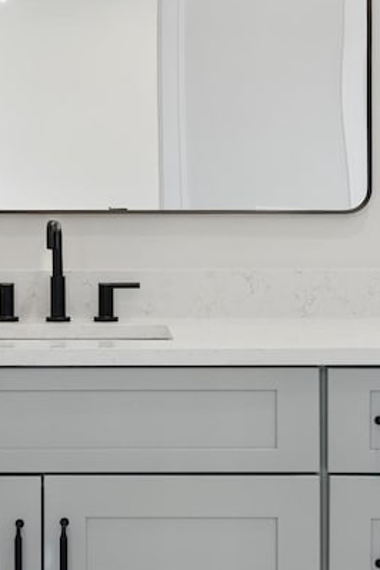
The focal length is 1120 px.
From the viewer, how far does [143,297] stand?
2473 mm

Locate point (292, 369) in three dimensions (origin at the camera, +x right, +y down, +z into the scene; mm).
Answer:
(175, 144, 1957)

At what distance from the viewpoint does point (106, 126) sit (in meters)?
2.45

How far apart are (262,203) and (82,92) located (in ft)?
1.53

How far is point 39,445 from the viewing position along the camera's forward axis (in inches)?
76.0

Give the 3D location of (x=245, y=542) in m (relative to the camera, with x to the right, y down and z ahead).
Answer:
(0.09, 0.44, 1.96)

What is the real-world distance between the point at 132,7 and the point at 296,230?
2.01ft

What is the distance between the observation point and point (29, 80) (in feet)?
7.97

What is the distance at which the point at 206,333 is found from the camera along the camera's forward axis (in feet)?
7.19

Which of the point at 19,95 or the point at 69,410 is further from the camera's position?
the point at 19,95

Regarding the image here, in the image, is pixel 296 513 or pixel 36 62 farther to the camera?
pixel 36 62

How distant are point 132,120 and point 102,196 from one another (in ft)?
0.59

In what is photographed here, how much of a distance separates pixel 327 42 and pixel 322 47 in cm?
2

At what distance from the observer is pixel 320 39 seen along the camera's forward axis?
8.07ft

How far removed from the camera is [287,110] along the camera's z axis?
8.08 ft

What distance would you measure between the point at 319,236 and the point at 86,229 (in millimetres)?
517

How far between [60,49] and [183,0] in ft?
0.95

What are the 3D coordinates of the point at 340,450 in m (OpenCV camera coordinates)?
(0.26, 0.28, 1.97)

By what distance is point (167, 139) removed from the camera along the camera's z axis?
245 cm

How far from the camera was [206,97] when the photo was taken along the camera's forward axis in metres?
2.45

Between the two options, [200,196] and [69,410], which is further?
[200,196]
